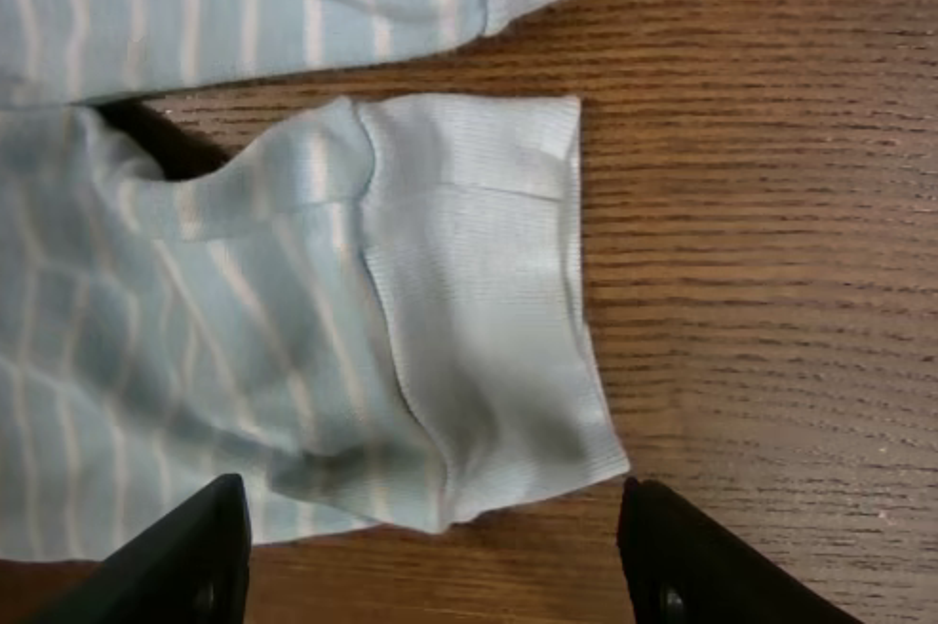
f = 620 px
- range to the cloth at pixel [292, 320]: 11.5 centimeters.
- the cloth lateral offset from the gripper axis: 2.9 centimeters left.
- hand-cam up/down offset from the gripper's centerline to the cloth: 1.7 centimeters up.
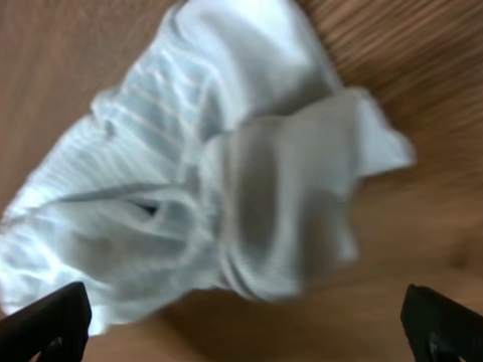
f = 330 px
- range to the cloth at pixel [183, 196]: 14.3 centimeters.
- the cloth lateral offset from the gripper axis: 3.1 centimeters left.
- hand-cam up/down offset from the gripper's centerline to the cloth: 0.5 centimeters up.
